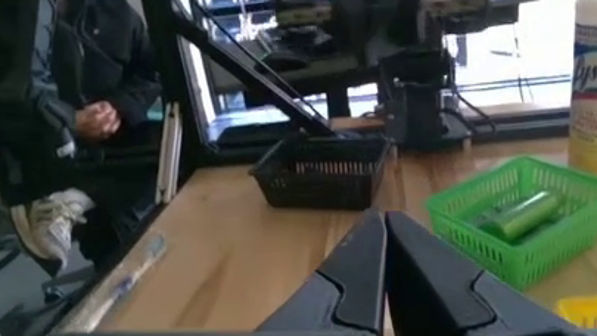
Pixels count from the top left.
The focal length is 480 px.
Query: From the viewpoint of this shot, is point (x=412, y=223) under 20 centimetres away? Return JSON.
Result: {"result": true}
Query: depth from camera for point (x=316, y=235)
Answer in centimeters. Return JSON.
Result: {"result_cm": 52.4}
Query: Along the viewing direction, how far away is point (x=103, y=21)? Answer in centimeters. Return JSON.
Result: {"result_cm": 150.9}
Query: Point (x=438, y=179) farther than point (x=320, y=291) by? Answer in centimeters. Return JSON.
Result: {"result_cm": 52.8}
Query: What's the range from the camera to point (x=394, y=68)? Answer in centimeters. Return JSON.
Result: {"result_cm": 65.8}
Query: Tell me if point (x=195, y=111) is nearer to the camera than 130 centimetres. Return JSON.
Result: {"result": true}
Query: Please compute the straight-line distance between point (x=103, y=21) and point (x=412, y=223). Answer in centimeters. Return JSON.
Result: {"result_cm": 160.8}
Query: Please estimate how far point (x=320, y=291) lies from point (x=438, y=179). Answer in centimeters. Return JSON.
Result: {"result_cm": 55.6}
